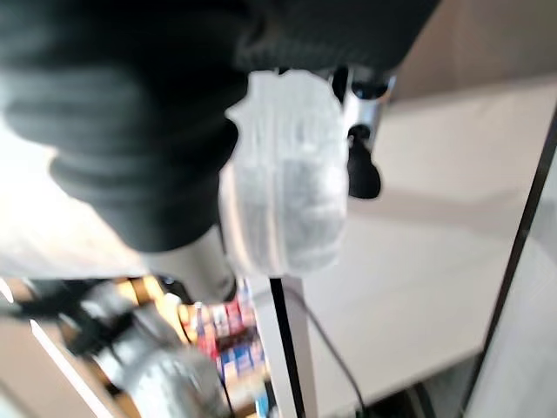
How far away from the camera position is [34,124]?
0.165 feet

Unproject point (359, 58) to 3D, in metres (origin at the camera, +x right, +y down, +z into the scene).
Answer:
(0.023, -0.040, 0.068)

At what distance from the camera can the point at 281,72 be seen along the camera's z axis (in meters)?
0.093

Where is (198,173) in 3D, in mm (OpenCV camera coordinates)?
(-15, -11, 64)

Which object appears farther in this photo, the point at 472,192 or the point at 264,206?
the point at 472,192

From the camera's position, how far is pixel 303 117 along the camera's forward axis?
102 millimetres

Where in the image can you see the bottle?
(283, 183)

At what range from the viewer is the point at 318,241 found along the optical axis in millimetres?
112

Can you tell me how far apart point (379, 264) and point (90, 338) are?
55.1 centimetres

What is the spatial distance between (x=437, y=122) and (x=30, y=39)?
2.037ft

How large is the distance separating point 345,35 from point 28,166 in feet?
0.380

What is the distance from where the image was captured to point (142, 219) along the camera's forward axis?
0.224 feet

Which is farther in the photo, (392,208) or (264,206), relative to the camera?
(392,208)

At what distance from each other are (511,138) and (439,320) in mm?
484

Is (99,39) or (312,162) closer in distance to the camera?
(99,39)

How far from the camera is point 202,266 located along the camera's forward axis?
0.090 meters

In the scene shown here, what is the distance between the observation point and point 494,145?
56.9 cm

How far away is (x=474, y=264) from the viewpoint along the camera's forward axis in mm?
704
